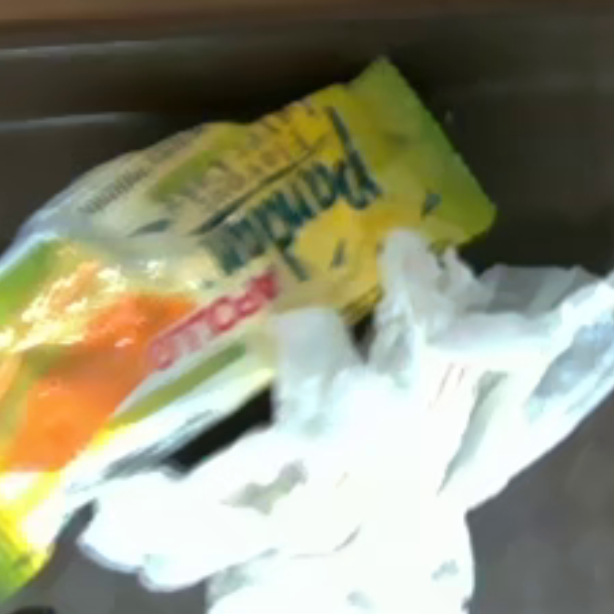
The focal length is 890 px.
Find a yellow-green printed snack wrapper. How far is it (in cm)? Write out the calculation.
Position in the image: (96, 350)
Endpoints: (72, 186), (240, 405)
Size in the image = √((240 - 72)² + (405 - 186)²) = 276 px
Physical size ≈ 6.0 cm
Depth = focal length × physical size / size in the image = 890 × 6.0 / 276 = 19.3 cm
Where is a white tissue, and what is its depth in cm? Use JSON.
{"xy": [315, 522], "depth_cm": 18.4}
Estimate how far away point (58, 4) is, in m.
0.203
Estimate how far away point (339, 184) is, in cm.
19.7
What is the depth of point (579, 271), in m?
0.194
